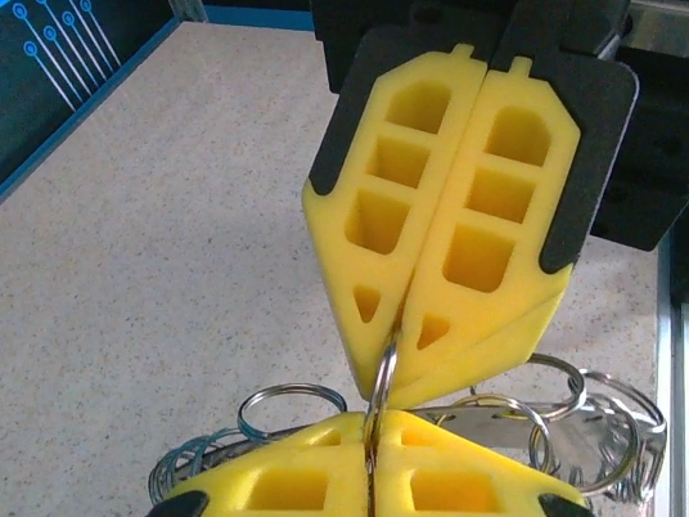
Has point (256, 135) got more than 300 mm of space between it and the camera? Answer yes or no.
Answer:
yes
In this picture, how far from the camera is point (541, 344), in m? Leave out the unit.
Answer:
0.399
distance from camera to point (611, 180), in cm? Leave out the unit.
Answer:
12.4
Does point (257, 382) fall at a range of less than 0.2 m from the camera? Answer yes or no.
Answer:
no
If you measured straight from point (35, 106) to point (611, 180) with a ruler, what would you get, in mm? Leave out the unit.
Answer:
740
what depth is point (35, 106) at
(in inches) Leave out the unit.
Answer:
26.2
